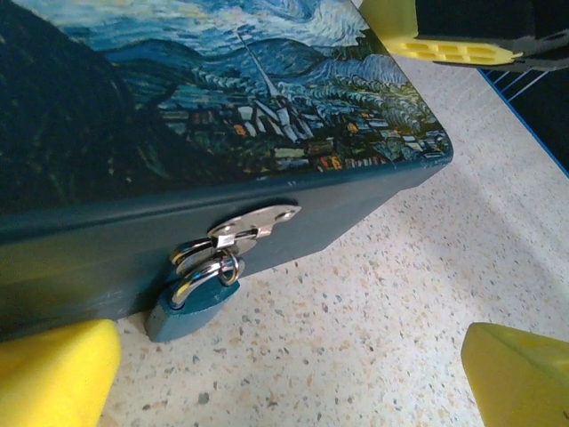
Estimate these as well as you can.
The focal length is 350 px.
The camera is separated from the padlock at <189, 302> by 95 millimetres.
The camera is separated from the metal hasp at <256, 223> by 76 millimetres.
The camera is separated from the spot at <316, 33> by 109 millimetres.
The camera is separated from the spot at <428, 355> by 167 millimetres.
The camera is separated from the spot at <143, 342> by 109 millimetres.
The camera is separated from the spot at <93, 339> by 83 millimetres.
